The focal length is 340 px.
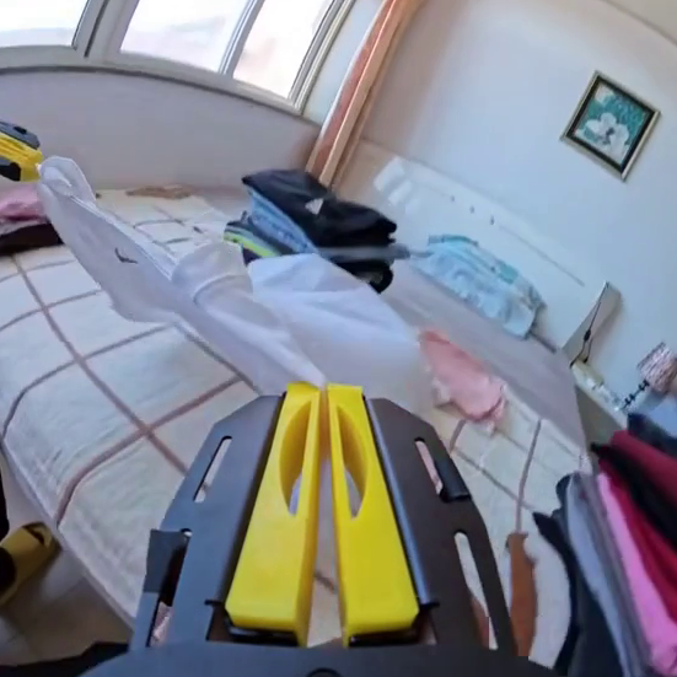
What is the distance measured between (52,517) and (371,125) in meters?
2.510

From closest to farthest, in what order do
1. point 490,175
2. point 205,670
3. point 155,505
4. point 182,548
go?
point 205,670 < point 182,548 < point 155,505 < point 490,175

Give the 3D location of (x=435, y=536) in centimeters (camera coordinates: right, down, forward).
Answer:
(2.2, 4.2, 6.4)

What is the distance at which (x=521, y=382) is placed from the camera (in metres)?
1.024

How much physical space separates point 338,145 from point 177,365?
1.947 m

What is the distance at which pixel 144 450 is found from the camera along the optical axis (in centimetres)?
34.6

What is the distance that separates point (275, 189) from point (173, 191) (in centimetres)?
83.8

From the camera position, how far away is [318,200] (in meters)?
0.724

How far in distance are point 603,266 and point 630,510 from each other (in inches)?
77.50

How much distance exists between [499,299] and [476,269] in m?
0.190

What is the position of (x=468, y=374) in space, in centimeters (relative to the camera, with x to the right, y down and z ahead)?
(31.5, 7.6, 80.2)

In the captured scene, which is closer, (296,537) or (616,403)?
(296,537)

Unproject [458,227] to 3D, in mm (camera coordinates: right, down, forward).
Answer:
(706, -684, 1998)

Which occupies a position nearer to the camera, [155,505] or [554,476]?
[155,505]

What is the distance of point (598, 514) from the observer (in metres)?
0.256

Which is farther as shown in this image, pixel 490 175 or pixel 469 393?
pixel 490 175

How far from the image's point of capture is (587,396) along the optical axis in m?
1.530

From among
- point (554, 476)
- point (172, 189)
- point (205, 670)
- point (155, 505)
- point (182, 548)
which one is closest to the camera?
point (205, 670)

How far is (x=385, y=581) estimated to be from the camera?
0.180ft

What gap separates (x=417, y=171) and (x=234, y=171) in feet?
3.579

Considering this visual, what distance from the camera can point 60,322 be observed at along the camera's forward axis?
1.522ft

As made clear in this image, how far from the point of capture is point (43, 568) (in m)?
0.503

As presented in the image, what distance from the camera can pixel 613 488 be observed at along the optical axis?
26.6 centimetres
